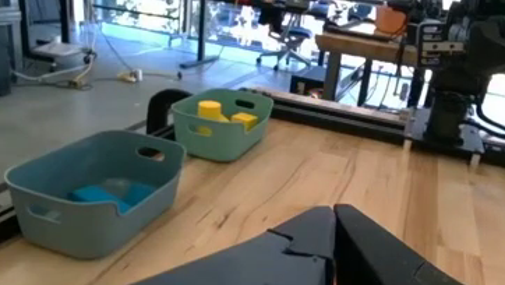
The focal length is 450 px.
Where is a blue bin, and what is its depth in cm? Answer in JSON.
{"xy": [78, 228], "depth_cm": 35.3}
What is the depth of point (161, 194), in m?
0.43
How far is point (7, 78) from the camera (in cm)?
329.4
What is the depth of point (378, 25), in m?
2.23
